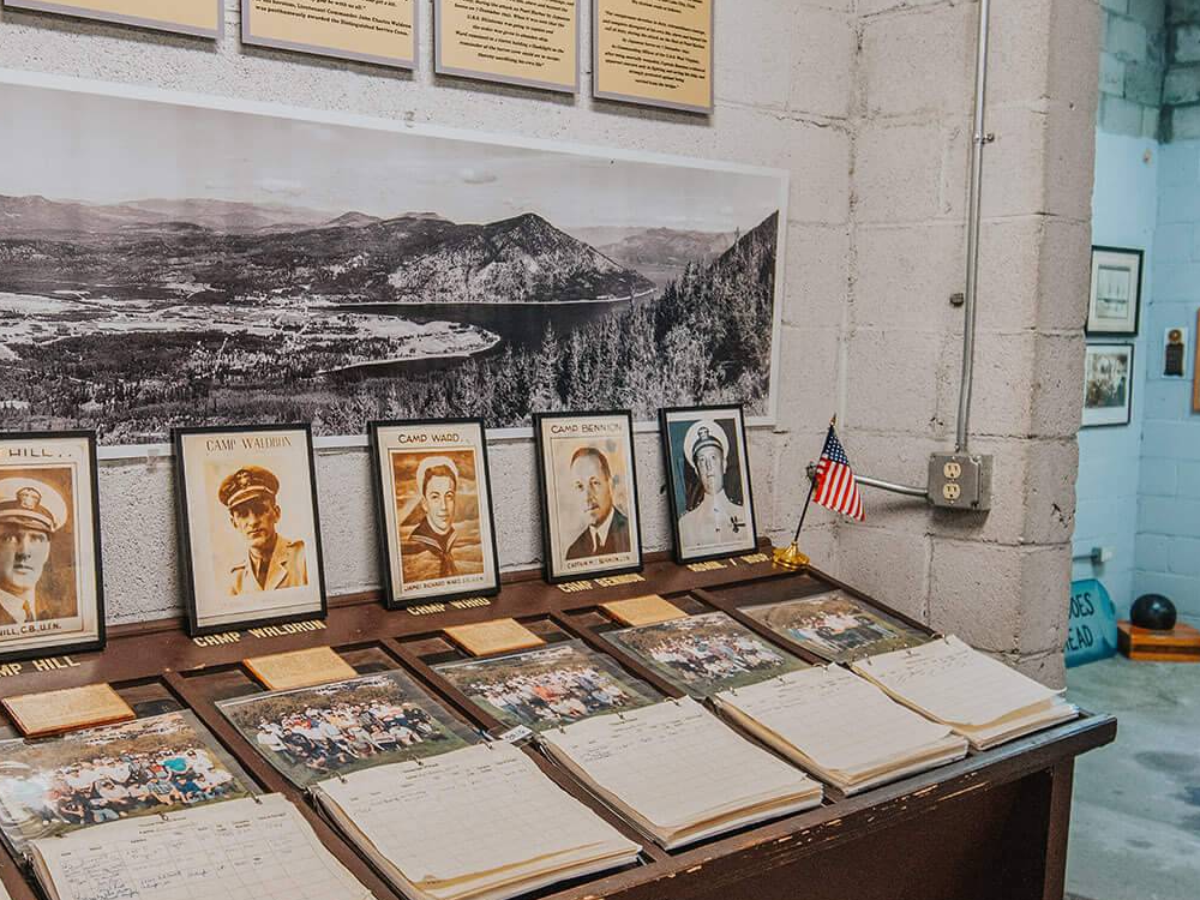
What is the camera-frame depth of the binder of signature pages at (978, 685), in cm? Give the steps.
Edge pixels: (853, 661), (1076, 715)
Actual size across the line of sight ~ 34.7 cm
Apparent size = sqrt((1076 - 853)**2 + (715 - 661)**2) = 229 px
Focal length ~ 1300 px
Depth = focal length * actual size / apparent size = 1300 * 34.7 / 229 = 197.0 cm
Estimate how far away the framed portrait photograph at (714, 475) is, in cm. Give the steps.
Edge pixels: (700, 405), (717, 558)
Actual size across the line of sight ~ 27.9 cm
Apparent size = sqrt((717 - 700)**2 + (558 - 405)**2) = 154 px
Depth = focal length * actual size / apparent size = 1300 * 27.9 / 154 = 235.5 cm
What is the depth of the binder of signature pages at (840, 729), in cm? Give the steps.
Edge pixels: (714, 699), (968, 750)
Actual size across the line of sight ~ 35.2 cm
Apparent size = sqrt((968 - 714)**2 + (750 - 699)**2) = 259 px
Depth = focal length * actual size / apparent size = 1300 * 35.2 / 259 = 176.7 cm
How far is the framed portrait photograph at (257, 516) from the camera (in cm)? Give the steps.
Edge pixels: (241, 424), (256, 627)
Actual size across the line of sight ~ 28.3 cm
Apparent size = sqrt((256 - 241)**2 + (627 - 424)**2) = 204 px
Depth = focal length * actual size / apparent size = 1300 * 28.3 / 204 = 180.3 cm
